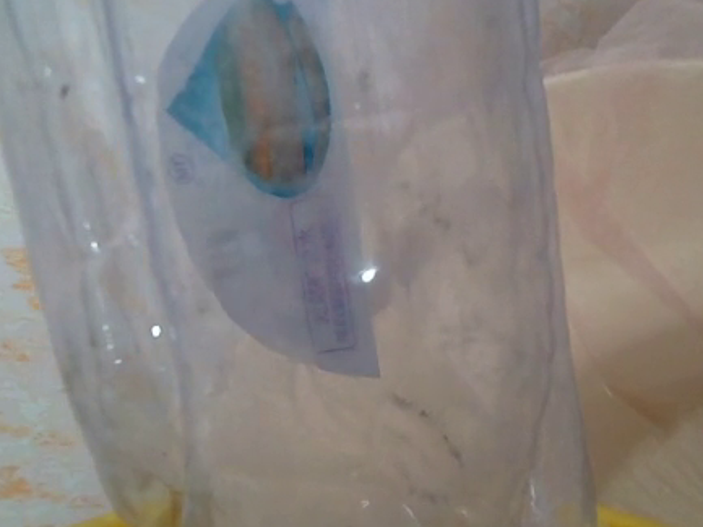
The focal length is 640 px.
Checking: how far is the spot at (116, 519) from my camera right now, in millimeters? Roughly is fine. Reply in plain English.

The spot at (116, 519) sits about 82 mm away.

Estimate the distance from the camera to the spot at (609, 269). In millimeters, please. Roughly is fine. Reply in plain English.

288 mm or so.

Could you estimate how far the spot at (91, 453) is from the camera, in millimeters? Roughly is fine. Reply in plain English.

The depth is 438 mm.

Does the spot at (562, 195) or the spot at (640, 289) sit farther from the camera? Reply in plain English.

Looks like the spot at (640, 289).

